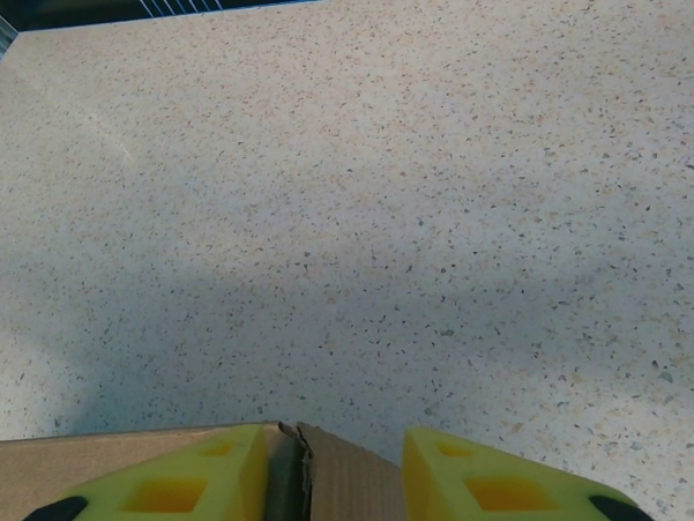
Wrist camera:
finger-to-cardboard seen at [334, 501] gap	15 mm
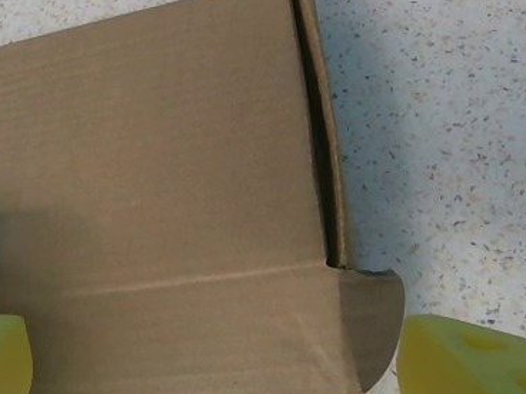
finger-to-cardboard seen at [135, 166] gap	179 mm
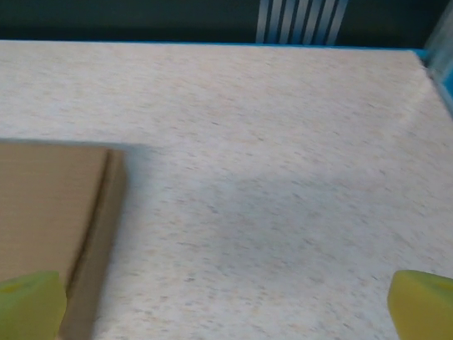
finger-to-plain brown corrugated cardboard box seen at [37, 206] gap	220 mm
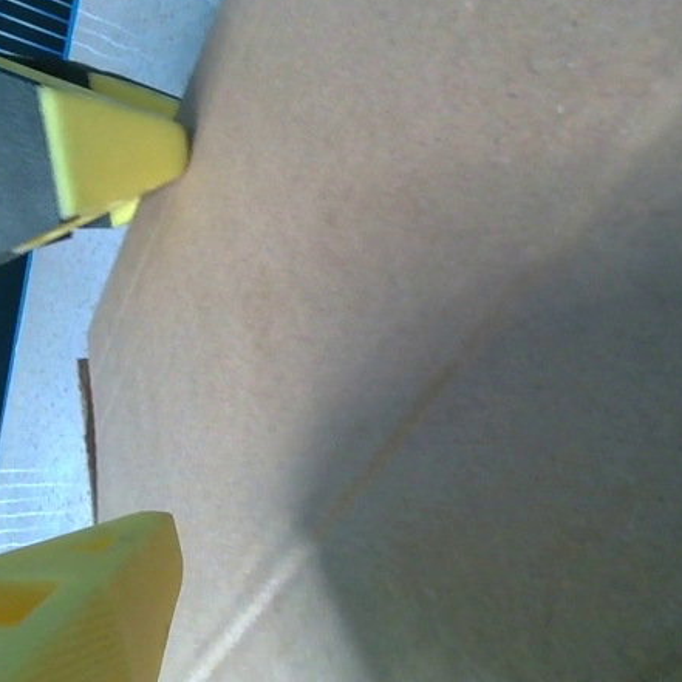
finger-to-plain brown corrugated cardboard box seen at [483, 353] gap	34 mm
